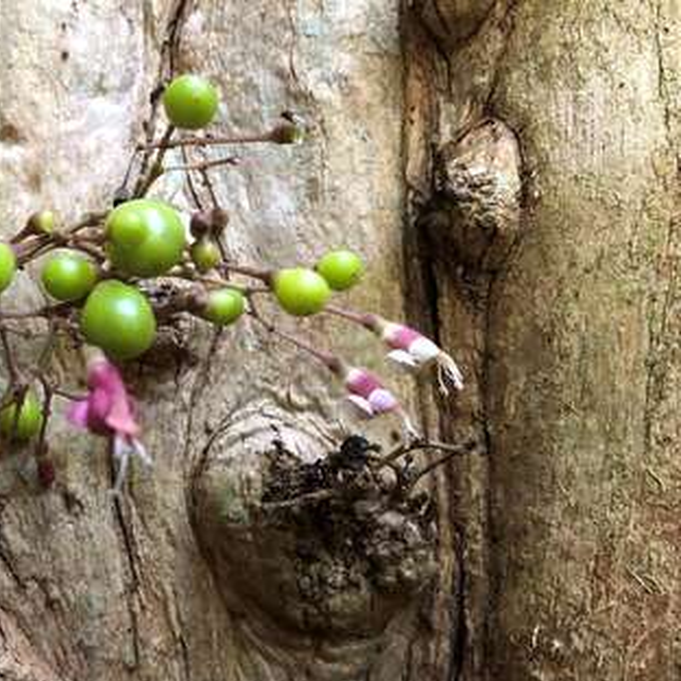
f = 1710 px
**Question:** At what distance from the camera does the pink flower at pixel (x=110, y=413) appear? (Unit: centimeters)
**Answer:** approximately 27.9 centimeters

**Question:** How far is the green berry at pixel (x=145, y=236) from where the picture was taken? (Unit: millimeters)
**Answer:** approximately 280 millimeters

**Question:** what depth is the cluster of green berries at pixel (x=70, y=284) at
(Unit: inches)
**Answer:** approximately 11.4 inches

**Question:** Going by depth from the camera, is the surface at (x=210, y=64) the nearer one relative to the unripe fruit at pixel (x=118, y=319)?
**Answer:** no

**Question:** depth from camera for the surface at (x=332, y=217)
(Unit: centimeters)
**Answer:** approximately 35.6 centimeters

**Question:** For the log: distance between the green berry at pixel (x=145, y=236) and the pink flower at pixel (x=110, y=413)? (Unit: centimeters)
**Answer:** approximately 2.9 centimeters

